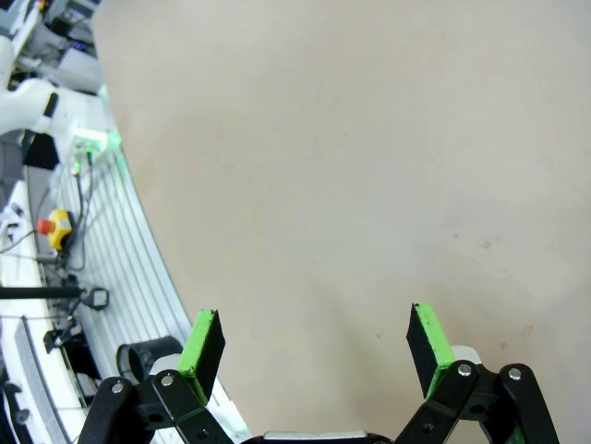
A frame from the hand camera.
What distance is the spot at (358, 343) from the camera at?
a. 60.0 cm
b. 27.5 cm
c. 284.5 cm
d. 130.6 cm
b. 27.5 cm
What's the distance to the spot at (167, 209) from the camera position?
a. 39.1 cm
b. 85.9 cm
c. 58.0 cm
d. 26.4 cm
a. 39.1 cm
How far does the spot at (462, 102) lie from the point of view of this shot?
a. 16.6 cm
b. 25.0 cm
b. 25.0 cm
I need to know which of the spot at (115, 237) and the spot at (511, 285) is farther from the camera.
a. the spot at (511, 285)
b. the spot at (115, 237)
b. the spot at (115, 237)
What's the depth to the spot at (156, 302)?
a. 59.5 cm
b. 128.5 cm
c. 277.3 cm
a. 59.5 cm
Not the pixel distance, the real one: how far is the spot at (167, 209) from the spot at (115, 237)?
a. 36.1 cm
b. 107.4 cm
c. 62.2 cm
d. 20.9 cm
a. 36.1 cm
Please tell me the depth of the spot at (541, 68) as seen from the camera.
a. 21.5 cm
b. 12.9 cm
a. 21.5 cm
